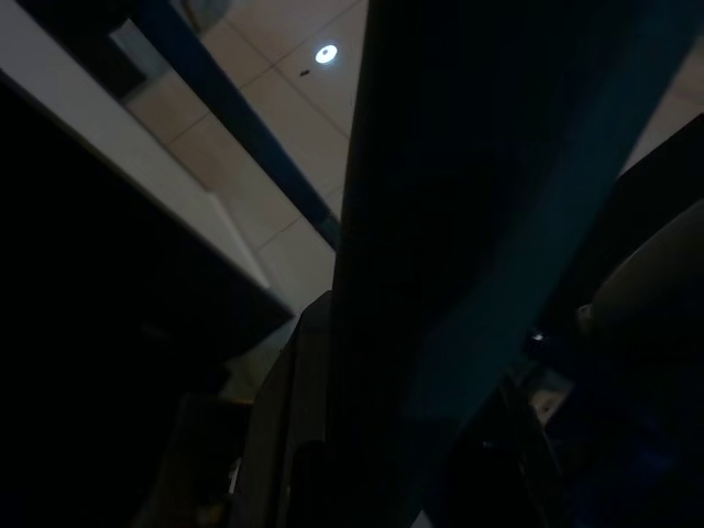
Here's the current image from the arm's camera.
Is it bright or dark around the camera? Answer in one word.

Dark

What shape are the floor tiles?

Square or rectangular

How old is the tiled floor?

I can't tell the floor's age from this photo.

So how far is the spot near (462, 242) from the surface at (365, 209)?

1.3 centimeters.

